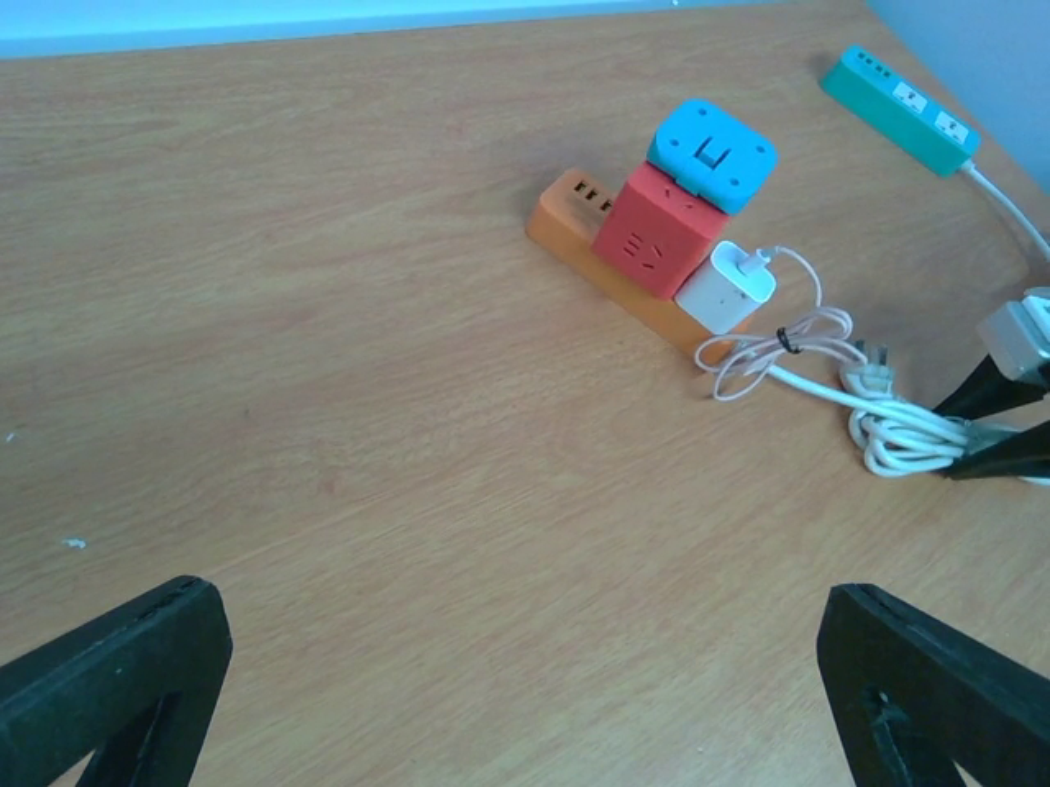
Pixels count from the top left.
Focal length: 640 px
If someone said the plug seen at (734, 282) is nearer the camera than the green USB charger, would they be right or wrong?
right
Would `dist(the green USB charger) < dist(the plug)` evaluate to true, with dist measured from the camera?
no
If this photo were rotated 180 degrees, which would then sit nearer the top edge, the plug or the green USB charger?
the plug
